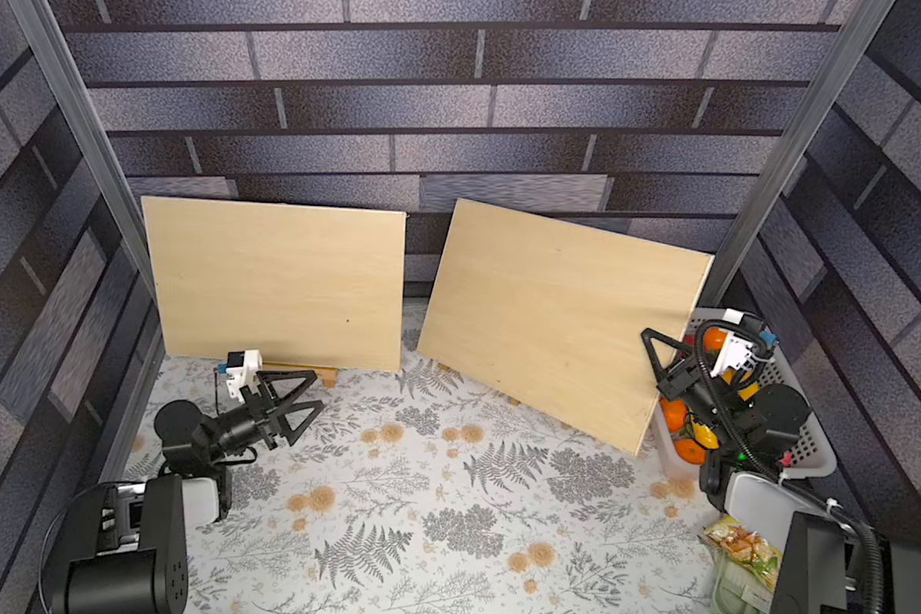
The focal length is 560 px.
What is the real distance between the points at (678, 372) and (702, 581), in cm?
34.7
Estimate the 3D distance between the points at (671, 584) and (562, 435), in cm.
28.9
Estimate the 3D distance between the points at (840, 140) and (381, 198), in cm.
76.1
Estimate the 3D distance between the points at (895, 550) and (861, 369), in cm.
48.7
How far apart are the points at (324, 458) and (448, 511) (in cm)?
23.8
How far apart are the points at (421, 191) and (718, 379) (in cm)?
61.5
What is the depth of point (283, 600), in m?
0.843
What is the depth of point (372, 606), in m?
0.837
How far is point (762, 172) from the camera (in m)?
1.024
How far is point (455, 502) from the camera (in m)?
0.944
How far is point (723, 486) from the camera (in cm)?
67.7
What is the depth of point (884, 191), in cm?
79.9
